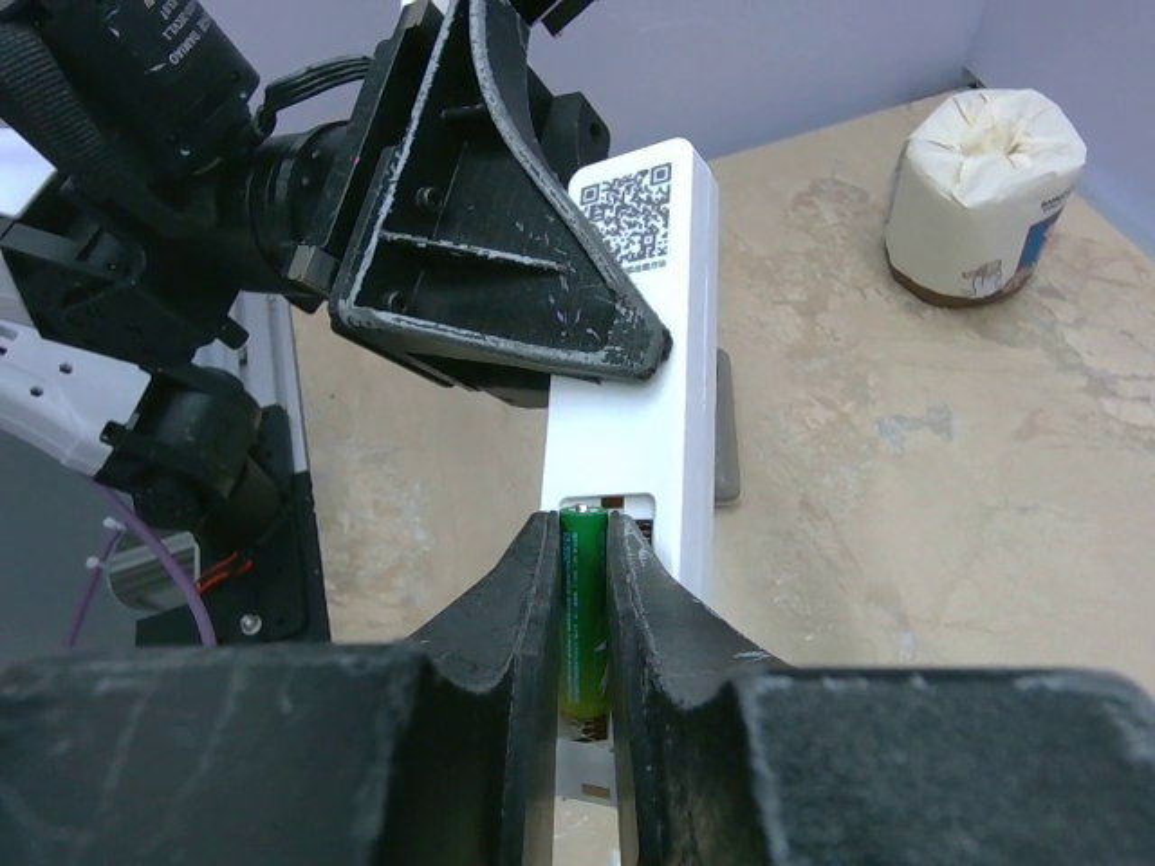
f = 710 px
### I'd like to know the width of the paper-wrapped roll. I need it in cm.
about 11.8 centimetres

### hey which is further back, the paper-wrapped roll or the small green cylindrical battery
the paper-wrapped roll

